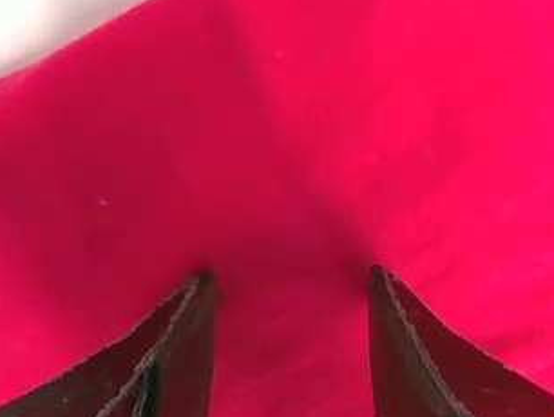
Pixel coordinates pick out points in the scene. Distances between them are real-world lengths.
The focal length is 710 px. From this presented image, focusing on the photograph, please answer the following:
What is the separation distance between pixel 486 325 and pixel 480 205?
30mm

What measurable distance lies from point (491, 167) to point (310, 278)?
0.141 feet

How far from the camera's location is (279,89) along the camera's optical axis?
0.428 ft

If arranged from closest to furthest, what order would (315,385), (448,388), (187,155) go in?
1. (448,388)
2. (187,155)
3. (315,385)

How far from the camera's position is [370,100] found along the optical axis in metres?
0.133

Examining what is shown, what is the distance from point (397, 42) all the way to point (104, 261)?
7.1 cm

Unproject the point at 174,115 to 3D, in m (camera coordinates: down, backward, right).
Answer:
(-0.017, -0.131, -0.019)

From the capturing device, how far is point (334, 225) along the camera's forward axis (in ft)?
0.465

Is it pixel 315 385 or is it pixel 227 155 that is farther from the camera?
pixel 315 385

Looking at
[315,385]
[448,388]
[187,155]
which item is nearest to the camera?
[448,388]

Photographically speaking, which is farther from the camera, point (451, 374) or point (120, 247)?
point (120, 247)

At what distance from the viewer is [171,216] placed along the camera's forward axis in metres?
0.138

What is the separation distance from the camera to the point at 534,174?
0.467 feet

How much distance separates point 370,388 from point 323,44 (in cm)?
7.7

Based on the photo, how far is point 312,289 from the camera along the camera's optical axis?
0.148 metres

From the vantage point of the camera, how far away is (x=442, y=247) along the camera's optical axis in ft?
0.479

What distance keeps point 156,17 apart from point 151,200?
34mm

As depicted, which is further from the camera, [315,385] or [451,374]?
[315,385]

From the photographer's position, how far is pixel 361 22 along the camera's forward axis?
12.8cm

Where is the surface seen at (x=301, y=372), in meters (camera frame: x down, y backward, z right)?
(0.035, -0.154, 0.005)

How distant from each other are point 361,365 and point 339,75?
0.064m

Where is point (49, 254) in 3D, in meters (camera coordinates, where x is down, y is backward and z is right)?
(0.009, -0.140, -0.044)

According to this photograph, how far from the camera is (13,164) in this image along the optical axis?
0.132m
